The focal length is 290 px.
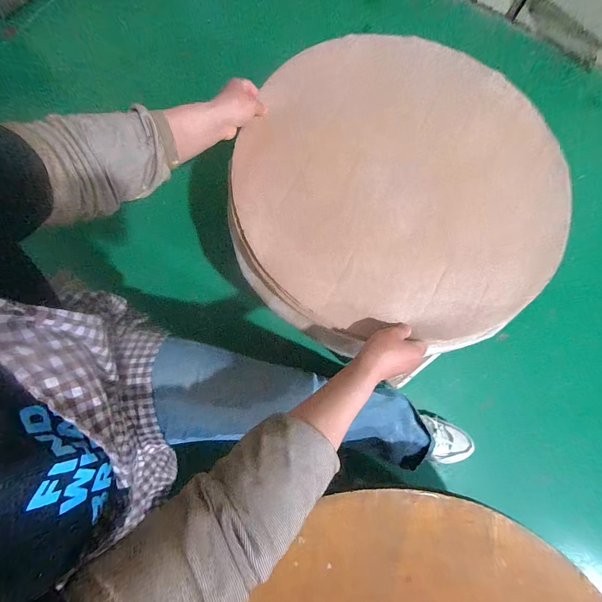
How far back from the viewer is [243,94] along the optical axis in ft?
1.499

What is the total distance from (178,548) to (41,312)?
7.87 inches

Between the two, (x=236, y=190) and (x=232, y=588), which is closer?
(x=232, y=588)

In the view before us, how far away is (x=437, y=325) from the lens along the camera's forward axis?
43.7 centimetres

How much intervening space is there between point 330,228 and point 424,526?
458mm

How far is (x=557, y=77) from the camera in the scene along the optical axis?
94.9 cm

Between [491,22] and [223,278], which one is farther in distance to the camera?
[491,22]

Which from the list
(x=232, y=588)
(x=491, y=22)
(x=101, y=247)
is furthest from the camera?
(x=491, y=22)

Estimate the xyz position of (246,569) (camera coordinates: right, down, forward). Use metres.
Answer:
(-0.041, 0.203, 0.221)

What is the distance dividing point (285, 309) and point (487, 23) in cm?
120.4

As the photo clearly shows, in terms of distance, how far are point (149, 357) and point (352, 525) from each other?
381 mm

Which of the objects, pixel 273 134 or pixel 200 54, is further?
pixel 200 54

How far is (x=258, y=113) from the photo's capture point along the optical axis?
48.2 cm

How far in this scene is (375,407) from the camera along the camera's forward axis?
21.76 inches

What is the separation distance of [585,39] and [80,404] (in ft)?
4.862

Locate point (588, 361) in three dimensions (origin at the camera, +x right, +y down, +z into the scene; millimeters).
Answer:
(932, 197, 944)

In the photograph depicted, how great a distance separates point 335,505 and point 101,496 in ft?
1.001

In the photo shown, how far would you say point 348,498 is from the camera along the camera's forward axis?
1.363 ft

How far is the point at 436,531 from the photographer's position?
41.2 cm

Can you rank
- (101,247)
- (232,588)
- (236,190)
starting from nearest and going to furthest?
(232,588) < (236,190) < (101,247)

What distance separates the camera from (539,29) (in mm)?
906

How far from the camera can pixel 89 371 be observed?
262mm

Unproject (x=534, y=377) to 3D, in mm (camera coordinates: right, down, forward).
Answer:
(830, 271, 1036)
